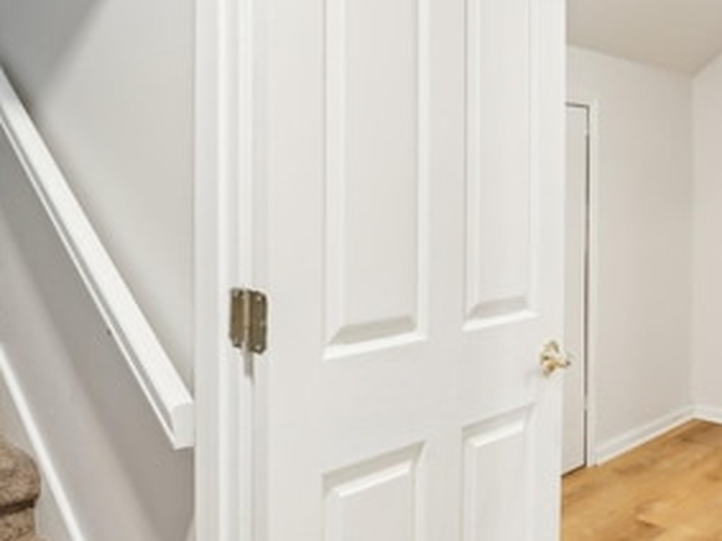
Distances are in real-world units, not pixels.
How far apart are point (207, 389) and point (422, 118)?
59 centimetres

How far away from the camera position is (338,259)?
51.6 inches

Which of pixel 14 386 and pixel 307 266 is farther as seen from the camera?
pixel 14 386

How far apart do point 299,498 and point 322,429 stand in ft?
0.36

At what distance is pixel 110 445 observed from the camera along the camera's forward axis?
165cm

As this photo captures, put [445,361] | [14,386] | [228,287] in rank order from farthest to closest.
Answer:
[14,386]
[445,361]
[228,287]

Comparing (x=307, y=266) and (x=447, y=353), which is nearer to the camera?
(x=307, y=266)

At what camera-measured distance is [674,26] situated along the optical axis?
381cm

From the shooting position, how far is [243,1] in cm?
119

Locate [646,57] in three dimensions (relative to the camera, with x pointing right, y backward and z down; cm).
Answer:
(135, -396, -103)

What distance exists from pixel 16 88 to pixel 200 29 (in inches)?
35.0

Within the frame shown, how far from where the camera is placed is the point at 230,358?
127 cm

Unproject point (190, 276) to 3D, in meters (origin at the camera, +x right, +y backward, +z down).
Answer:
(-0.30, -1.40, 0.01)

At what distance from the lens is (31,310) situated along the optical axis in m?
1.90

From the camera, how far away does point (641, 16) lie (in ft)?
11.7

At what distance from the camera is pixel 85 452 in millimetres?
1741

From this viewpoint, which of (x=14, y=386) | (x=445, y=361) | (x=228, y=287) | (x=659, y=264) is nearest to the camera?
(x=228, y=287)

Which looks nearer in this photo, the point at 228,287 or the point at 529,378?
the point at 228,287

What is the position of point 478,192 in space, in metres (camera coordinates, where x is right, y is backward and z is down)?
(0.22, -1.56, -0.15)

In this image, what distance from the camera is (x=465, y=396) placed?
1572mm

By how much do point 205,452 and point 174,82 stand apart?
630 millimetres

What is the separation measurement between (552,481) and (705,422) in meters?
3.06

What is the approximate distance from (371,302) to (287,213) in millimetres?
236
